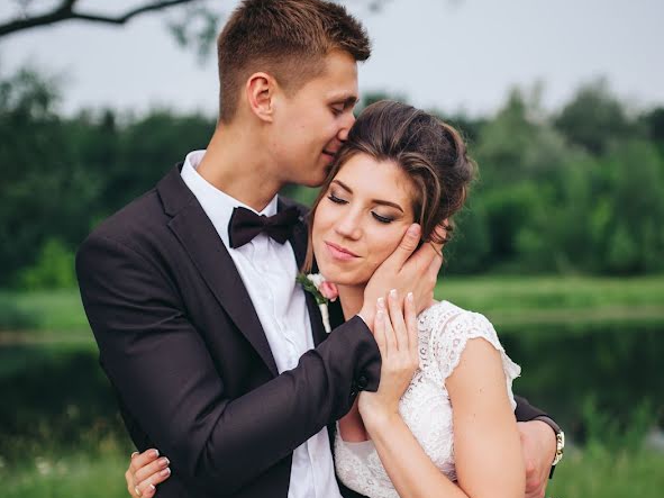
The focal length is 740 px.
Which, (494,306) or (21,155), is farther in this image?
(494,306)

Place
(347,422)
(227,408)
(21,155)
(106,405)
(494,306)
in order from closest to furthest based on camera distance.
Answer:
1. (227,408)
2. (347,422)
3. (21,155)
4. (106,405)
5. (494,306)

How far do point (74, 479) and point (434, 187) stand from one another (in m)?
5.87

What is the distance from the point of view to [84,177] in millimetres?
12707

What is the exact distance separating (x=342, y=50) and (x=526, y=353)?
65.4 ft

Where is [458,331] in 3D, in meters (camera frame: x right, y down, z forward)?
(0.40, 0.26, 2.31)

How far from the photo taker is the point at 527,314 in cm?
3135

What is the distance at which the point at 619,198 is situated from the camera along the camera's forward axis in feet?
135

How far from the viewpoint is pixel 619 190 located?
135 feet

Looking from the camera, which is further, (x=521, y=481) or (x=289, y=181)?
(x=289, y=181)

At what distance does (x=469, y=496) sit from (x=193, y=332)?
3.01 ft

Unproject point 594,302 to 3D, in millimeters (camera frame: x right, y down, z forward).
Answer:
(11605, 2384, 32574)

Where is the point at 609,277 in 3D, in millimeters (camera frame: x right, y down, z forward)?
(15155, 1539, 40351)

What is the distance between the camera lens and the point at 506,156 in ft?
168

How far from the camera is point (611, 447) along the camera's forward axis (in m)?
8.81

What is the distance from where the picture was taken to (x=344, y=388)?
80.4 inches

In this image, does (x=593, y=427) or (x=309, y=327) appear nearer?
(x=309, y=327)

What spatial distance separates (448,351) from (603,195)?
4544cm

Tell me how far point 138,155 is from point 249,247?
154 feet

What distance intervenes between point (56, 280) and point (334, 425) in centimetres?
3763

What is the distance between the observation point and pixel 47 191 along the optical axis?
40.1ft

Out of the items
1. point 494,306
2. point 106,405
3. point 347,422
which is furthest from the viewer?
point 494,306

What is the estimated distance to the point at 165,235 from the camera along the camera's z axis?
2279mm
